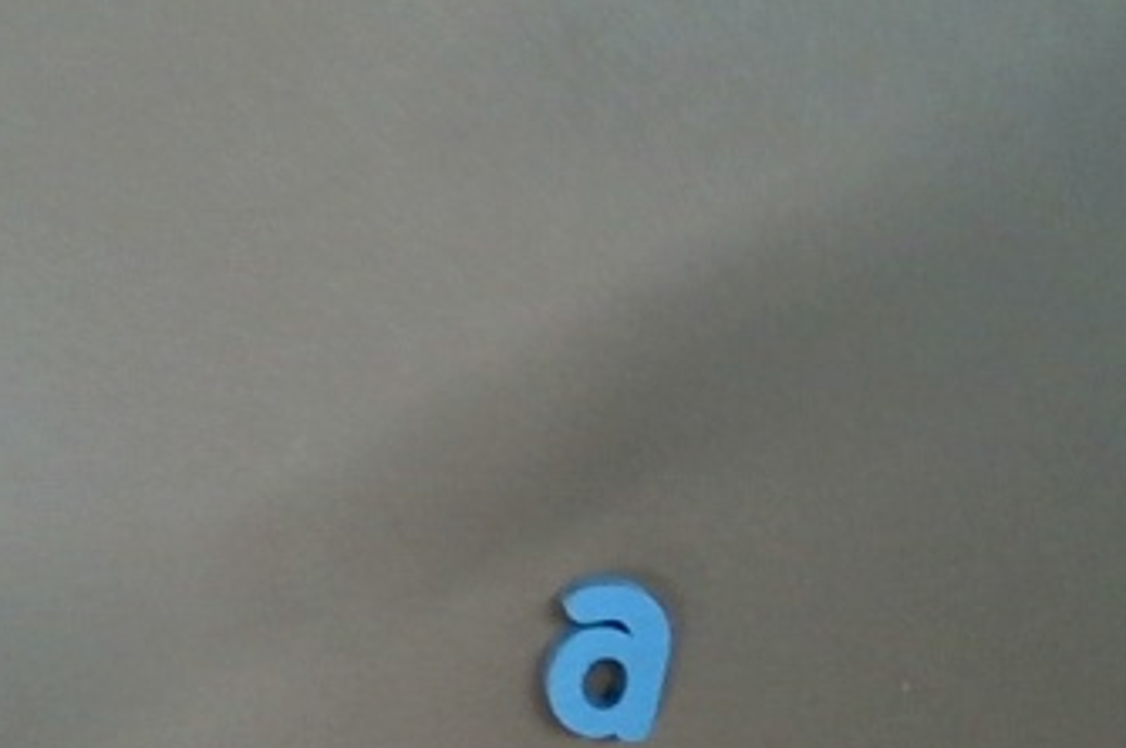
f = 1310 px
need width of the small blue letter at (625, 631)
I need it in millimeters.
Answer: 24 millimeters
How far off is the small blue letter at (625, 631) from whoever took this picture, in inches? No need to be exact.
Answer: 11 inches
